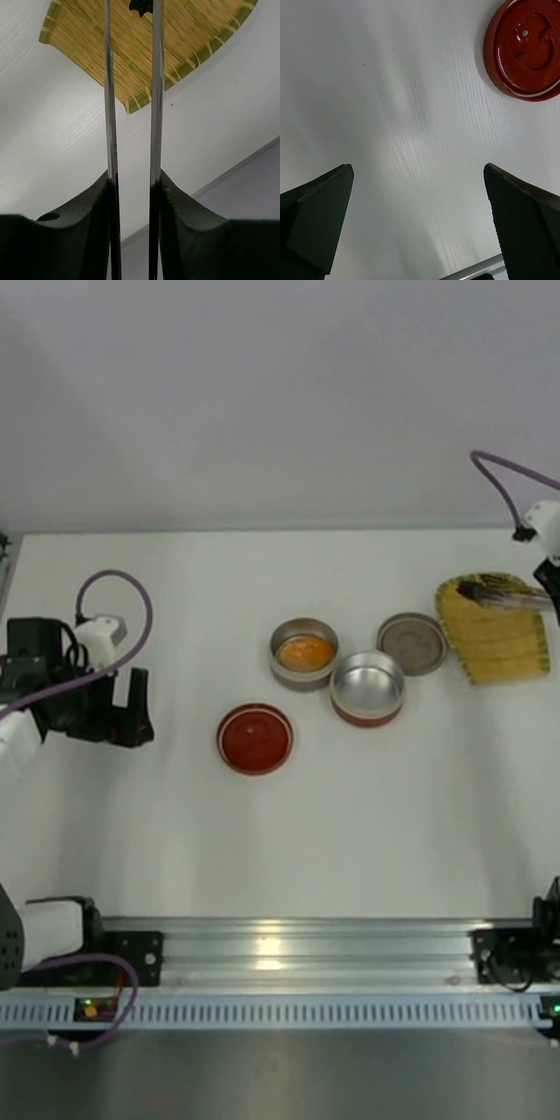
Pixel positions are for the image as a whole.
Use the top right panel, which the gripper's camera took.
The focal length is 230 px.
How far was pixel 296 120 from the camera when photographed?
0.224m

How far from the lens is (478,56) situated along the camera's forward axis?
0.245 meters

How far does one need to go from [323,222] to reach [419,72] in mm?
177

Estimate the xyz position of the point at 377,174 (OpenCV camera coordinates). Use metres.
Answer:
(-0.049, 0.039, 0.257)

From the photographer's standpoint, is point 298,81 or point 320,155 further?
point 320,155

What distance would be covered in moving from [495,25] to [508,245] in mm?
207

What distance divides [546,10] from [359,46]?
0.199 metres

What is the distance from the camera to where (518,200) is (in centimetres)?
9.8

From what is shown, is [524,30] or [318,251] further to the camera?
[524,30]

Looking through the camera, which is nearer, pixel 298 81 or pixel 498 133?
pixel 298 81

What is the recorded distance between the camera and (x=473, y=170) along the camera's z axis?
0.282m

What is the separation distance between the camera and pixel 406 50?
0.228 m

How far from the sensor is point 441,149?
0.870 ft

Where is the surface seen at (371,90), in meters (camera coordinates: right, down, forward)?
(-0.049, -0.050, 0.232)

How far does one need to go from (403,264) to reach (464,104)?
221 mm

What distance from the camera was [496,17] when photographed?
23.1 cm

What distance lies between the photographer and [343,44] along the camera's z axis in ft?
0.706

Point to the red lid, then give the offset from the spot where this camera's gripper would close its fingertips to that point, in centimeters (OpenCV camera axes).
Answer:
(537, 46), offset (13.2, -12.2, 10.3)
